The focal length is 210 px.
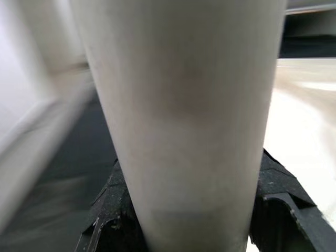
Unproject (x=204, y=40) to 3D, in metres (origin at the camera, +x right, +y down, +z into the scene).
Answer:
(0.007, -0.016, 0.041)

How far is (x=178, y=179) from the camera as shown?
0.05m

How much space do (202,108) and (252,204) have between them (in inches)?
1.34

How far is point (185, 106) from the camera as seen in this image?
0.05 m

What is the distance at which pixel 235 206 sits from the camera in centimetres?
5.6

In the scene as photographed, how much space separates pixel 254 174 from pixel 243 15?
39 mm

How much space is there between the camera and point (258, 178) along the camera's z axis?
6.0 centimetres

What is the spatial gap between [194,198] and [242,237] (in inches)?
1.03

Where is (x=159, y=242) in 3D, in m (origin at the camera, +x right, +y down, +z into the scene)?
(-0.003, 0.035, 0.061)

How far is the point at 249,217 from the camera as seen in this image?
6.2 centimetres

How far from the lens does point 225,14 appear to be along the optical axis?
39 millimetres

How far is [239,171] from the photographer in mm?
52

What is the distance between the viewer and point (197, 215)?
0.178 feet

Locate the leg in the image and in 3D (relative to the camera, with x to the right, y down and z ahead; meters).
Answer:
[184, 120], at (0.003, -0.001, 0.048)
